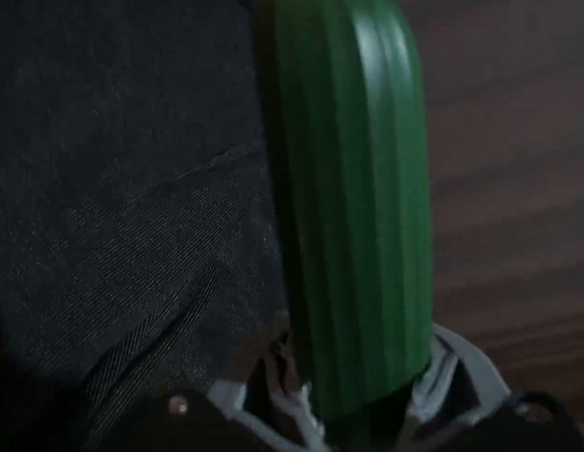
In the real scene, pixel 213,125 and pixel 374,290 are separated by two hundred twenty-eight millimetres, point to point.
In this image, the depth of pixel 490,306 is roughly one thousand two hundred seventy-nine millimetres.
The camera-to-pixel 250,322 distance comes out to three hundred four millimetres.
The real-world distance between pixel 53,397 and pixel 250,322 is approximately one hundred fifty-five millimetres.
